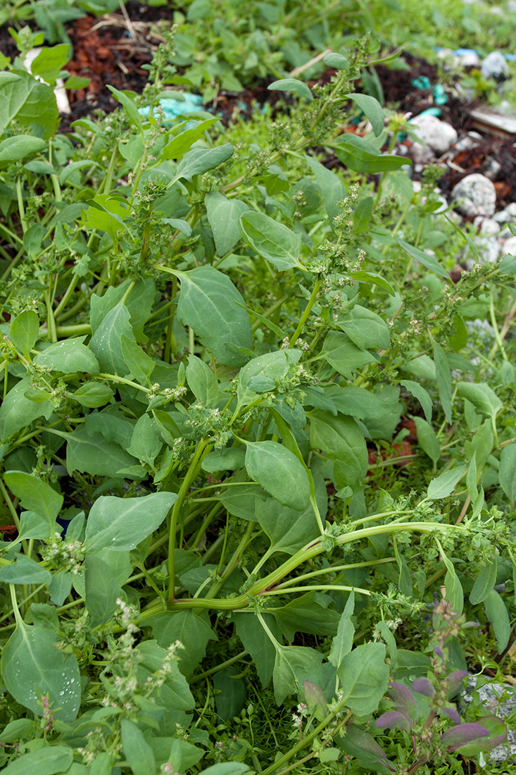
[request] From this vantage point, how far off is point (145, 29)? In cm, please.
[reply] 116.1 cm
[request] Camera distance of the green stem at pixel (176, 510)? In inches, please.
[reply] 21.3 in
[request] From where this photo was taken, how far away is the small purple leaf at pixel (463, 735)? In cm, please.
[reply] 49.0 cm
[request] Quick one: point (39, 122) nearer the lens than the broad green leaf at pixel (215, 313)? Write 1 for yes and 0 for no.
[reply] 0
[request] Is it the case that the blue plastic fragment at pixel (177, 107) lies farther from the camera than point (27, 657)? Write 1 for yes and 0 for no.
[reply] 1
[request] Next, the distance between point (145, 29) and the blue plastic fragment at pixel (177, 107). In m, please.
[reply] 0.181 m
